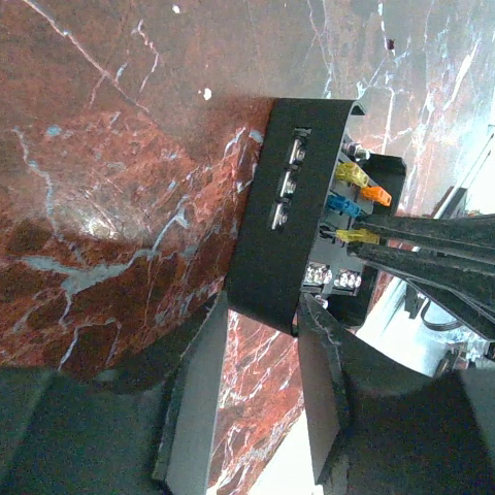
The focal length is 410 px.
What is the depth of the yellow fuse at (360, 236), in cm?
16.0
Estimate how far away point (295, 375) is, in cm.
23.4
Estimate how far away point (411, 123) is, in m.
0.297
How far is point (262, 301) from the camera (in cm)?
14.5
